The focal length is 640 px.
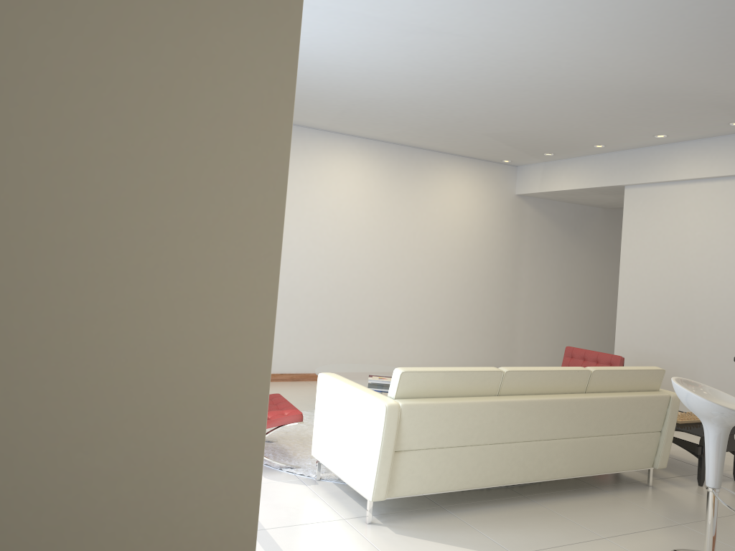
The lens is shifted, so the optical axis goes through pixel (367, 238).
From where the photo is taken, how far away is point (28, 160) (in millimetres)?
1424

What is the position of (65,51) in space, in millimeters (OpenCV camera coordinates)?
(-694, -429, 1461)

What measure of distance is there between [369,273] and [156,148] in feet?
22.7

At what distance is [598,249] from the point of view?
1041cm

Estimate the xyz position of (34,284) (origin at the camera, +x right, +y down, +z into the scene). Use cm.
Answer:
(-75, 10, 143)

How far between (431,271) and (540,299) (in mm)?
2074

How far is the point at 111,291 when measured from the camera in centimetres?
151

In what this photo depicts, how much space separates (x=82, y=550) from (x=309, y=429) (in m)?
4.34

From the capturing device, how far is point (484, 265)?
9320mm

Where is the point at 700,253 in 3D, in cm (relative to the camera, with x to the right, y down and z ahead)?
(365, 17, 695)

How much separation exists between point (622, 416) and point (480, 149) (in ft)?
15.5

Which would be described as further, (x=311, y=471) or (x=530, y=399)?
(x=311, y=471)

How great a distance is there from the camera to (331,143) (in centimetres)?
817

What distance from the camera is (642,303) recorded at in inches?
297

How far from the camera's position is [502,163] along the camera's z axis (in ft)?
31.1

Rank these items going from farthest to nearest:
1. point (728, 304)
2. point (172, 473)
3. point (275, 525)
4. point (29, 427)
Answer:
1. point (728, 304)
2. point (275, 525)
3. point (172, 473)
4. point (29, 427)

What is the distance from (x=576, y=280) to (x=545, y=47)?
6.29 meters

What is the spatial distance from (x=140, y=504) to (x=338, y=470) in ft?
8.80

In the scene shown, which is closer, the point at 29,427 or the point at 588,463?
the point at 29,427

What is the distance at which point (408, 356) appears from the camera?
8713 mm

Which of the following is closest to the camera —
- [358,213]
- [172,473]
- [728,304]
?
[172,473]

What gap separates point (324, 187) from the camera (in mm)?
8128

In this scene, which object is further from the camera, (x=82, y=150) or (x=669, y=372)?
(x=669, y=372)
